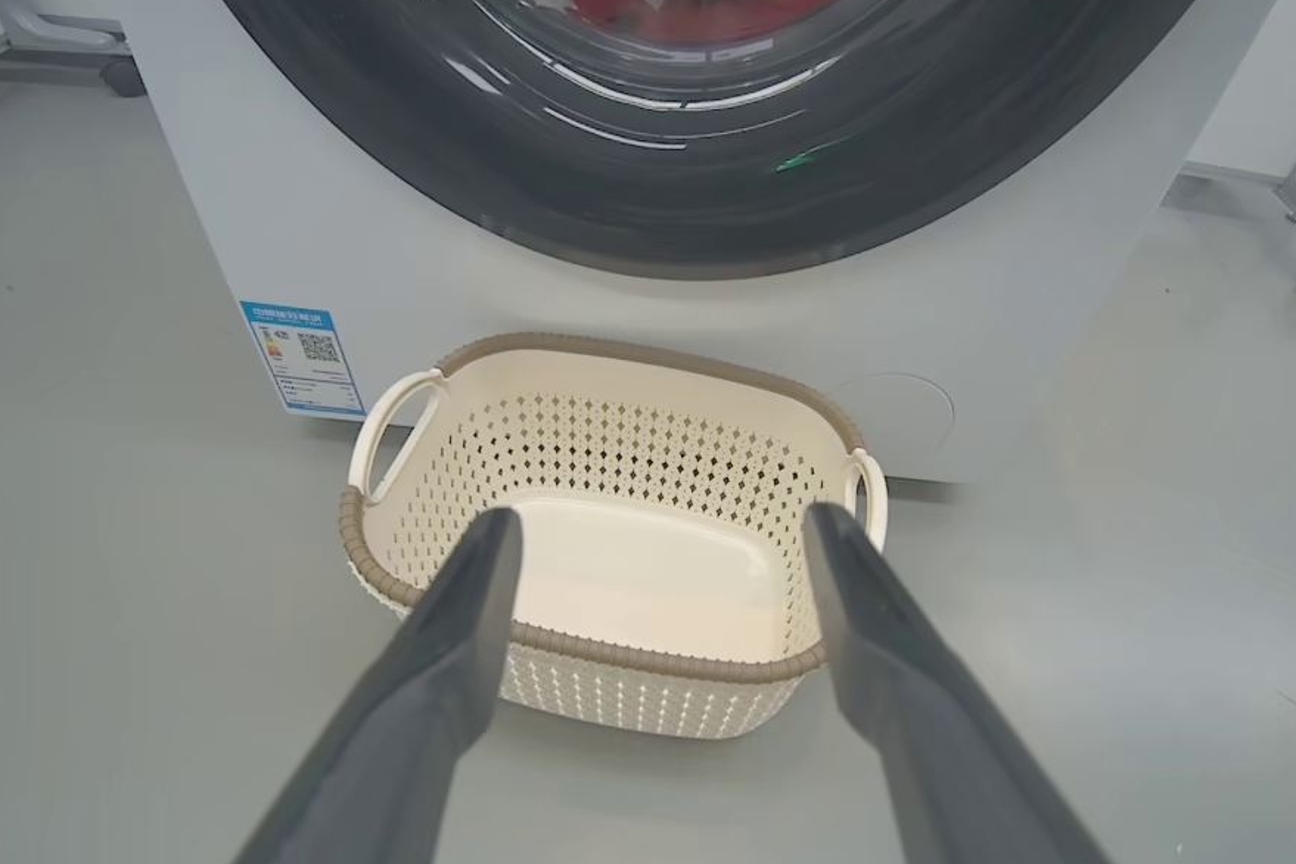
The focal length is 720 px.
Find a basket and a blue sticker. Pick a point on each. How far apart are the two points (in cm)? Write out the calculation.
Basket: pixel (624, 359), depth ≈ 43.7 cm
Blue sticker: pixel (302, 356), depth ≈ 46.7 cm
Difference across the image ≈ 21.2 cm
Depth difference = 46.7 - 43.7 = 3.0 cm
Straight-line distance = √(difference across the image² + depth difference²) = √(21.2² + 3.0²) = 21.4 cm
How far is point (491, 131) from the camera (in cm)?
33.4
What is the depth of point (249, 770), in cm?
36.3
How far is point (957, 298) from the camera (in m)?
0.419
